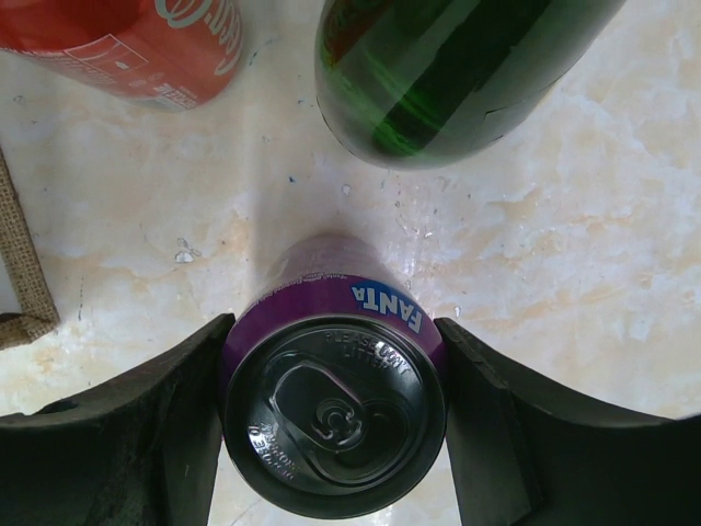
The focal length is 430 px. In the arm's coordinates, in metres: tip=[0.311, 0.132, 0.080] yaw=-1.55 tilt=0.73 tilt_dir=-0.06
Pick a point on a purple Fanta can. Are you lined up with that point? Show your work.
Purple Fanta can: at (334, 422)
Where the gripper would land if lowered vertically: (339, 324)
Offset right in the picture ≈ -0.003 m
Offset up in the picture ≈ -0.011 m
Picture right, in the arm's axes = (cos(yaw), sin(yaw)) = (cos(-1.55), sin(-1.55)) = (0.021, -1.000)
Picture up, in the arm's axes = (-sin(yaw), cos(yaw)) = (1.000, 0.021)
Move = offset right × picture right + offset up × picture up = -0.003 × (0.021, -1.000) + (-0.011) × (1.000, 0.021) = (-0.011, 0.003) m
New position = tip + move = (0.311, 0.132) + (-0.011, 0.003) = (0.300, 0.135) m
Distance to move = √((-0.011)² + 0.003²) = 0.011 m
Lined up (within 0.02 m)? 0.011 < 0.02, so yes
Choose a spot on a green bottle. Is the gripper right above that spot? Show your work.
Green bottle: at (438, 77)
Where the gripper would land if lowered vertically: (339, 324)
Offset right in the picture ≈ 0.018 m
Offset up in the picture ≈ 0.069 m
Picture right, in the arm's axes = (cos(yaw), sin(yaw)) = (cos(-1.55), sin(-1.55)) = (0.021, -1.000)
Picture up, in the arm's axes = (-sin(yaw), cos(yaw)) = (1.000, 0.021)
Move = offset right × picture right + offset up × picture up = 0.018 × (0.021, -1.000) + 0.069 × (1.000, 0.021) = (0.069, -0.017) m
New position = tip + move = (0.311, 0.132) + (0.069, -0.017) = (0.380, 0.115) m
Distance to move = √(0.069² + (-0.017)²) = 0.071 m
Lined up (within 0.02 m)? 0.071 ≥ 0.02, so no
